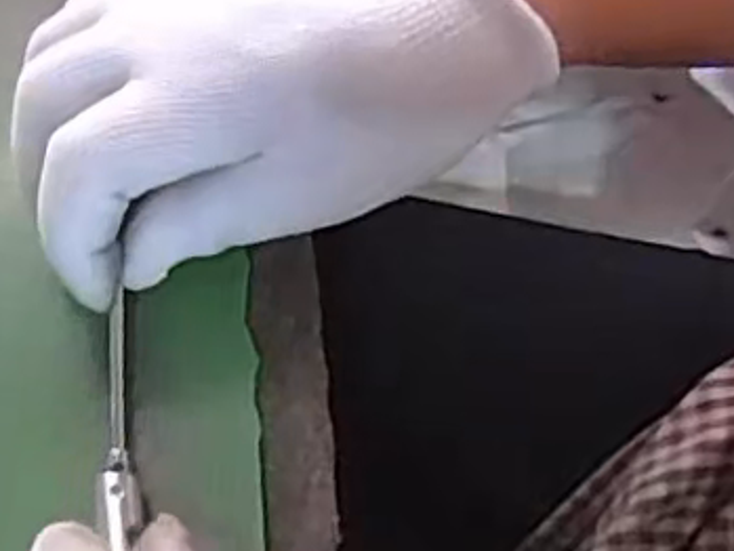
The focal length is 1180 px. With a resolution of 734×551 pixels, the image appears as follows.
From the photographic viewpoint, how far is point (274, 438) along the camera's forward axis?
304 millimetres

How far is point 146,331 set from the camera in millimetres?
299

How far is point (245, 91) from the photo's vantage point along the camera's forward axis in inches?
10.46

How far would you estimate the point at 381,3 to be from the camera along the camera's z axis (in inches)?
11.14

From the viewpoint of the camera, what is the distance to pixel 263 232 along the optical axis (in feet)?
0.966

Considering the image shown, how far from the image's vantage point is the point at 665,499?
1.321ft

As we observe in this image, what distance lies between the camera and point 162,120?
26.1 cm
